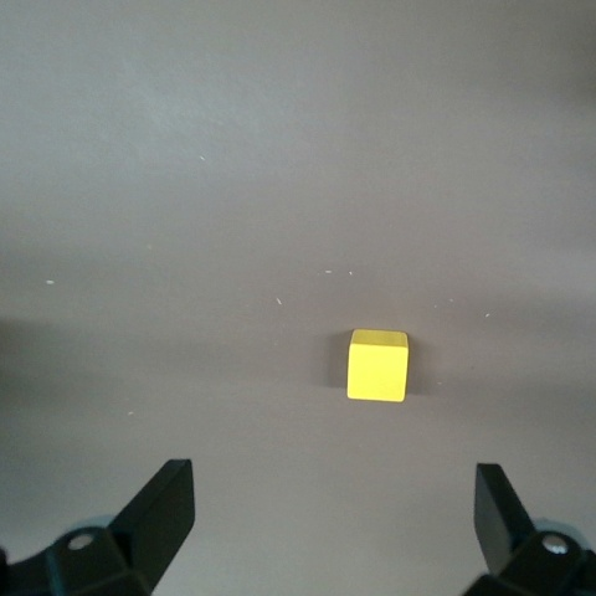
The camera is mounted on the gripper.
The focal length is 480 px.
Q1. left or right of the jaws: the yellow block
Tell me briefly.
A1. Right, judging by the image.

Q2. If the gripper moves 13 cm in the direction it points, is it still short of the yellow block, or not?
A2. yes

